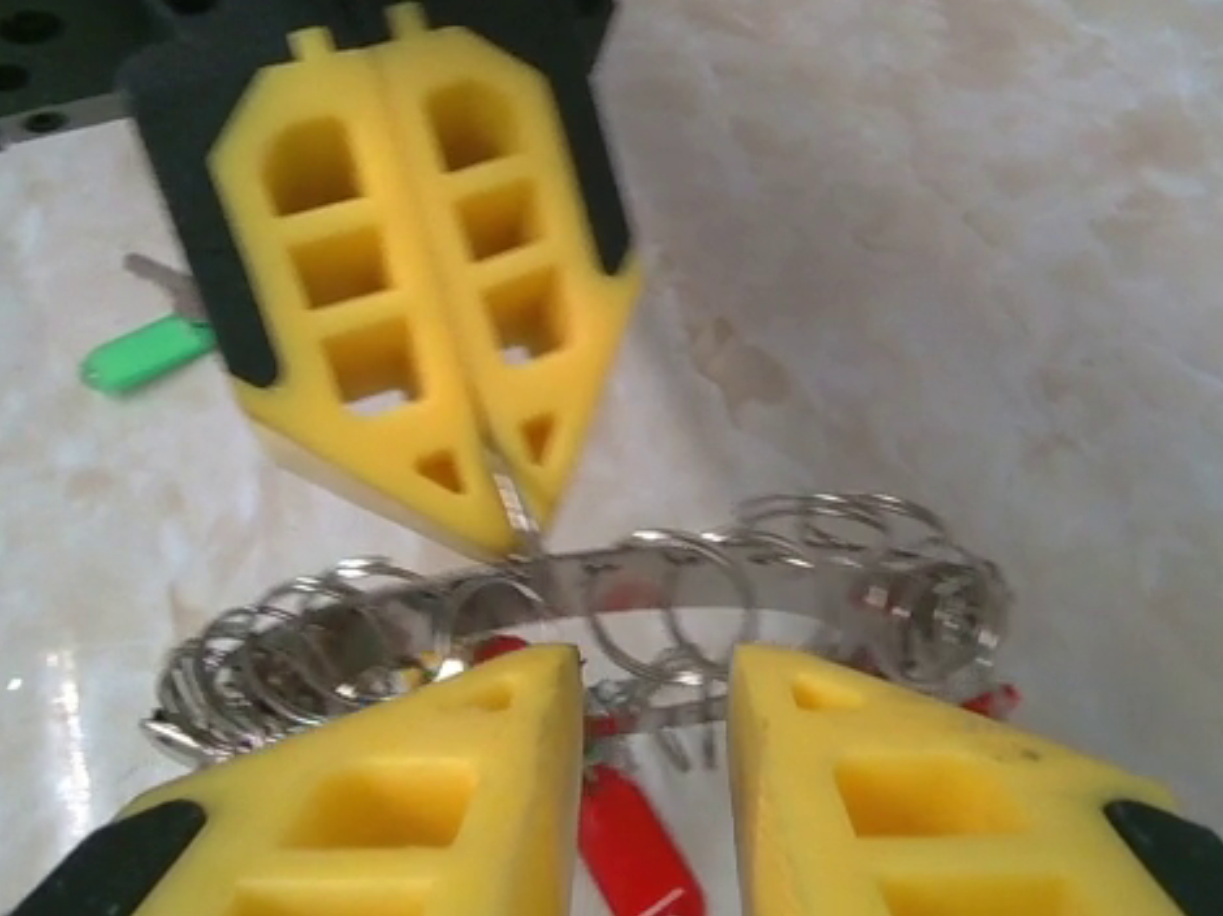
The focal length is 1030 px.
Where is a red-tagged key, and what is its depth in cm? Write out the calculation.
Pixel: (641, 875)
Opposite edges: (593, 877), (667, 833)
Span in the image = sqrt((667 - 593)^2 + (877 - 833)^2) = 86 px
Actual span ≈ 2.1 cm
Distance from the camera = focal length * actual span / span in the image = 1030 * 2.1 / 86 = 25.2 cm
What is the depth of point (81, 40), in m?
0.127
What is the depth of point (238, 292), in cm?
11.0
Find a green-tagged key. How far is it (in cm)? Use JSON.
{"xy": [144, 355], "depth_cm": 34.5}
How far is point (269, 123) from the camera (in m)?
0.111
